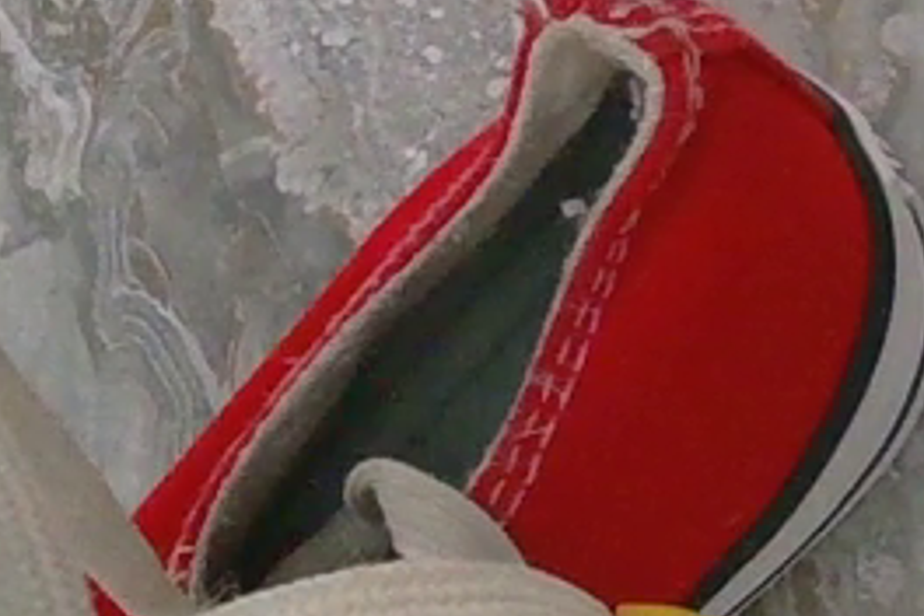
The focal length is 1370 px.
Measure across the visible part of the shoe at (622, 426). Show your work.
Real size ≈ 6.4 cm
Edges: (373, 234), (791, 556)
Apparent size = √((791 − 373)² + (556 − 234)²) = 528 px
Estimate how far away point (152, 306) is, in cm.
24.9
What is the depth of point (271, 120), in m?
0.25
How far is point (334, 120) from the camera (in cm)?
24.1
